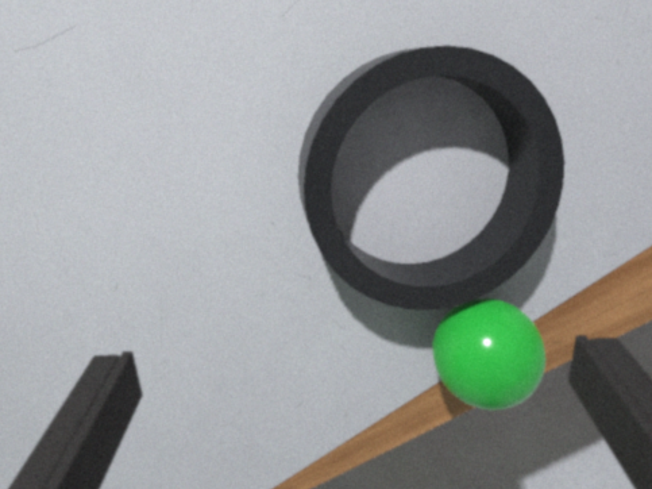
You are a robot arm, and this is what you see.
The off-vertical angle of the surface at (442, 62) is 90 deg.
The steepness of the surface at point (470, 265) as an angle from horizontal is 90 deg.
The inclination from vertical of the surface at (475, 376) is 54 deg.
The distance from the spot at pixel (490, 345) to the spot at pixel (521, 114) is 3.3in.
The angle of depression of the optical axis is 70 deg.
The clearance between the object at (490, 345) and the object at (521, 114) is 0.2in.
